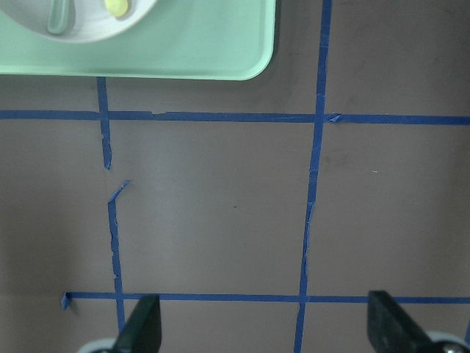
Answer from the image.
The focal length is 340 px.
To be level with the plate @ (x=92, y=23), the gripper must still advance 213 millimeters.
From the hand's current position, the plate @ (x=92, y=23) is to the left.
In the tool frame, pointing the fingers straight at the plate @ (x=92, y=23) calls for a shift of 164 millimeters to the left and 196 millimeters up.
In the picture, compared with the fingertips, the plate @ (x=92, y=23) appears higher.
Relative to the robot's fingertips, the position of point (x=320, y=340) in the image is lower.
